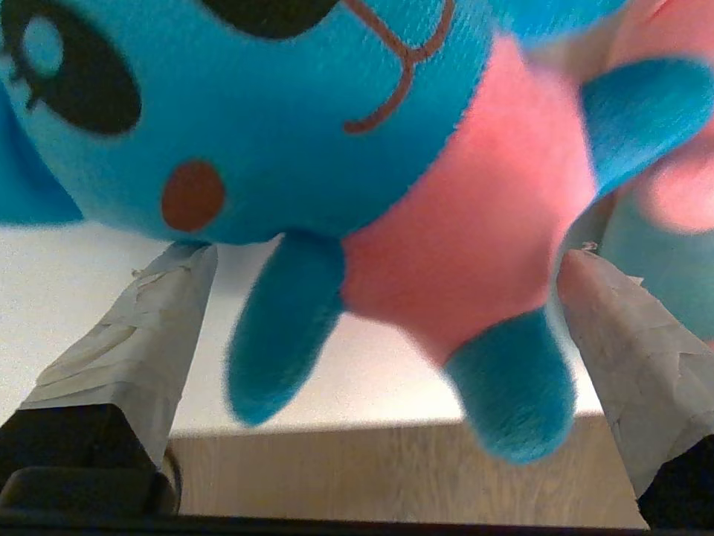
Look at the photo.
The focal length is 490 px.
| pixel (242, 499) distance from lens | 66 centimetres |
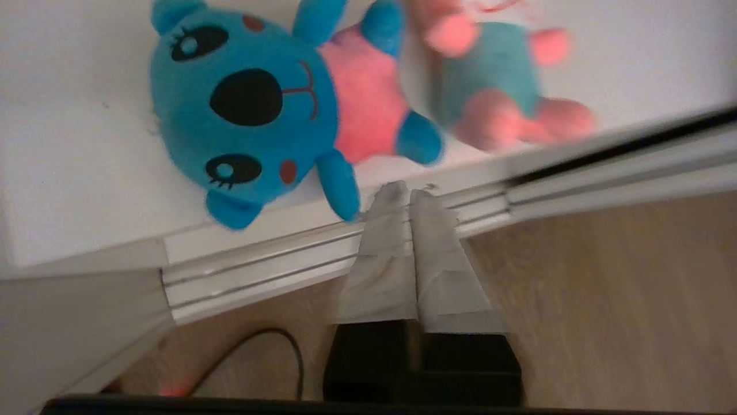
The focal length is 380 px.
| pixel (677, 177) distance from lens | 52 centimetres |
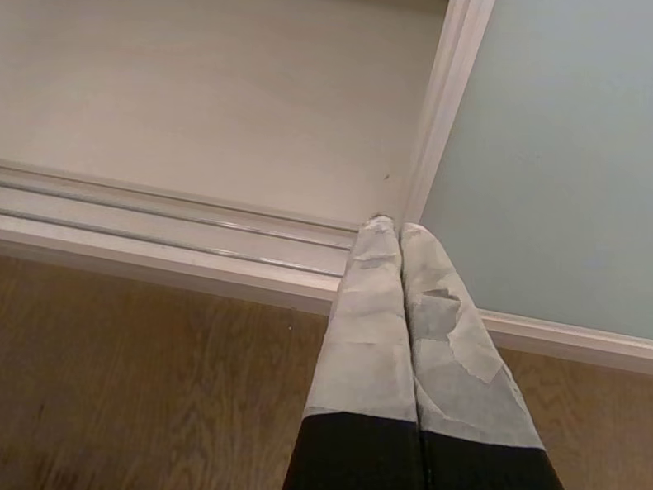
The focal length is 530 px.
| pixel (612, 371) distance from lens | 69 centimetres |
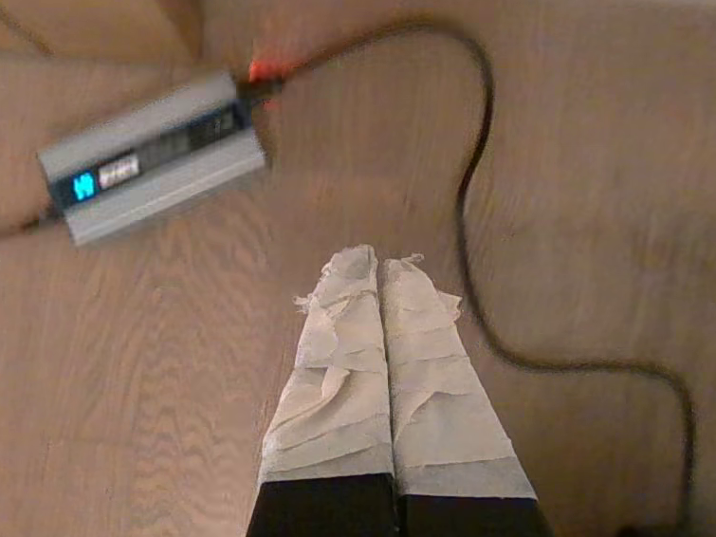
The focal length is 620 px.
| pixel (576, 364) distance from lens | 68 centimetres |
